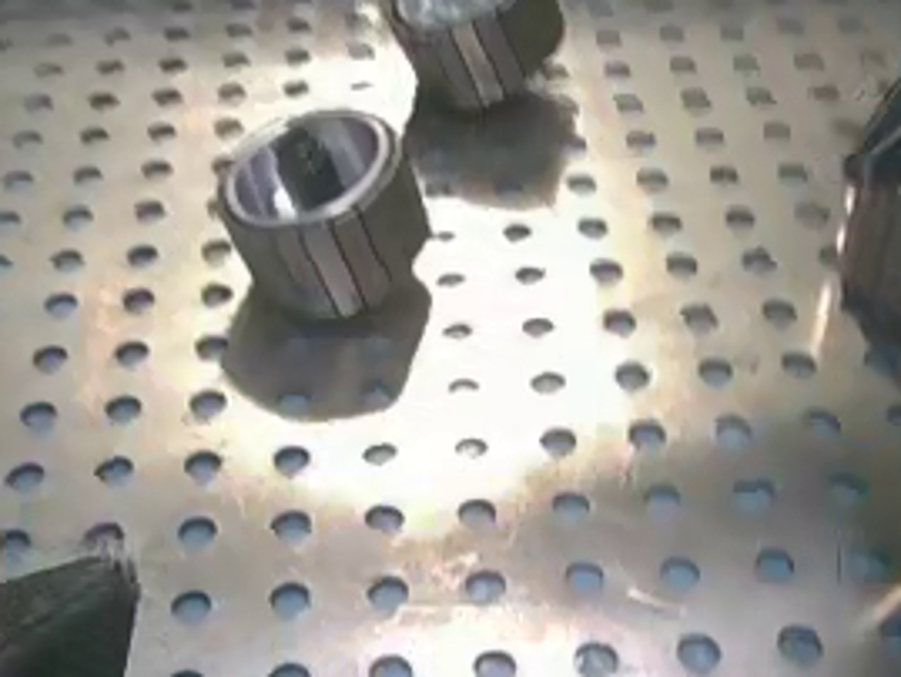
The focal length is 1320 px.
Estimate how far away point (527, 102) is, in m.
0.29
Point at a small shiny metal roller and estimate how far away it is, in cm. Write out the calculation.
Pixel: (477, 38)
Edge pixels: (390, 22), (560, 43)
Apparent size = sqrt((560 - 390)^2 + (43 - 22)^2) = 171 px
Real size ≈ 3.7 cm
Distance from the camera = focal length * real size / apparent size = 1320 * 3.7 / 171 = 28.6 cm
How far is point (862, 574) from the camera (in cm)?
20.2
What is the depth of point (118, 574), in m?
0.10
